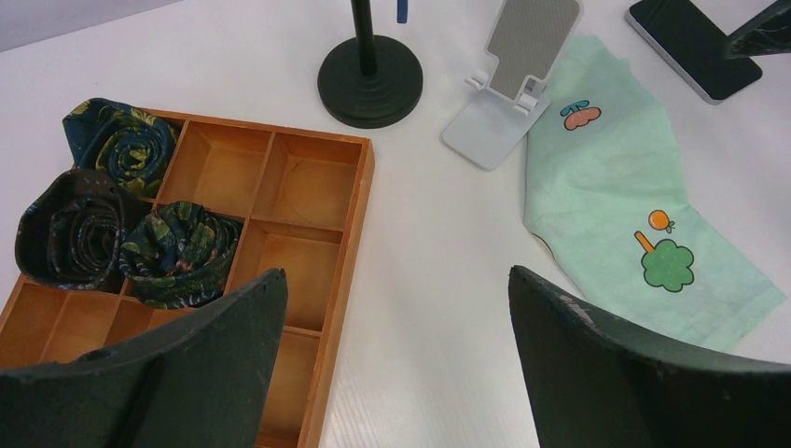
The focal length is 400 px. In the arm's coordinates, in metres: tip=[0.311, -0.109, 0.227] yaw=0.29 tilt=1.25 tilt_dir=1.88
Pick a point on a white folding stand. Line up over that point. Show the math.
White folding stand: pixel (536, 22)
Where the gripper would land: (411, 336)
Offset right in the picture ≈ 0.109 m
Offset up in the picture ≈ 0.235 m
Picture right, in the arm's axes = (cos(yaw), sin(yaw)) = (cos(0.29), sin(0.29)) = (0.958, 0.286)
Picture up, in the arm's axes = (-sin(yaw), cos(yaw)) = (-0.286, 0.958)
Move = offset right · picture right + offset up · picture up = 0.109 · (0.958, 0.286) + 0.235 · (-0.286, 0.958) = (0.037, 0.256) m
New position = tip + move = (0.311, -0.109) + (0.037, 0.256) = (0.348, 0.147) m
Length of the move = √(0.037² + 0.256²) = 0.259 m
Lined up before the move (within 0.02 m)? 0.259 ≥ 0.02, so no
